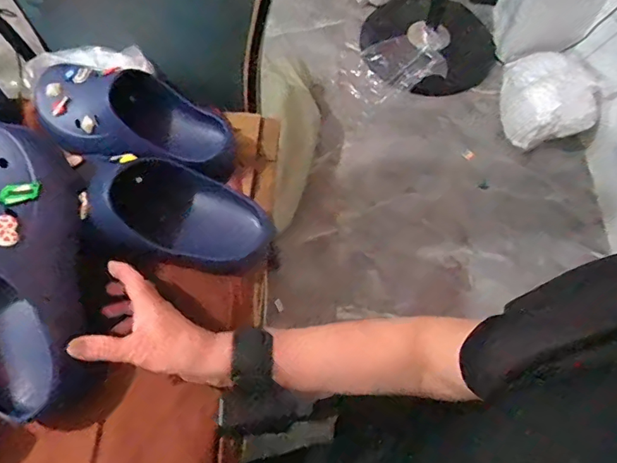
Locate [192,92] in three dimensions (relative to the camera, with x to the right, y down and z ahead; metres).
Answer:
(-0.149, -0.179, 0.619)

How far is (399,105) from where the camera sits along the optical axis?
3.926ft

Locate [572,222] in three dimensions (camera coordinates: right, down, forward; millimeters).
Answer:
(599, -21, 1106)

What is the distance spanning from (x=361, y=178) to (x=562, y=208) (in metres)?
0.47

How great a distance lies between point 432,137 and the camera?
3.877 feet

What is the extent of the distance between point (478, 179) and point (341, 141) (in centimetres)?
34.5

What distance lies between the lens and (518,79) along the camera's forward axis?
108.9 cm

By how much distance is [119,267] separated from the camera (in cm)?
46.5

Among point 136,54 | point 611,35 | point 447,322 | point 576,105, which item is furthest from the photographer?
point 576,105

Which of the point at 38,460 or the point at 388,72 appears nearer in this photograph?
the point at 38,460

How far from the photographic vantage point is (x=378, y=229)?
1113 mm

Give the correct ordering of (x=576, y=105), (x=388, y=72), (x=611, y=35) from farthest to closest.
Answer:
(x=388, y=72)
(x=576, y=105)
(x=611, y=35)

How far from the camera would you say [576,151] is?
1.12 meters

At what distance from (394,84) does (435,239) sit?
396 millimetres

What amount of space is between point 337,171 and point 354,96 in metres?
0.21

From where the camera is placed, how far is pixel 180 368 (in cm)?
41.4

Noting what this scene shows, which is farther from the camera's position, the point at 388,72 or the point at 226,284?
the point at 388,72

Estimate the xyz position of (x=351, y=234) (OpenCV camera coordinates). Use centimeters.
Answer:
(9.5, 0.6, 108.0)

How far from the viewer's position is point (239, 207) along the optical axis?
0.52 metres

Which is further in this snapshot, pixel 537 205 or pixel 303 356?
pixel 537 205

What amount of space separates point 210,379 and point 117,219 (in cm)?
17.8

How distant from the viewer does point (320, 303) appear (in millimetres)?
1057

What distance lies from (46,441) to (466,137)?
1.04 m
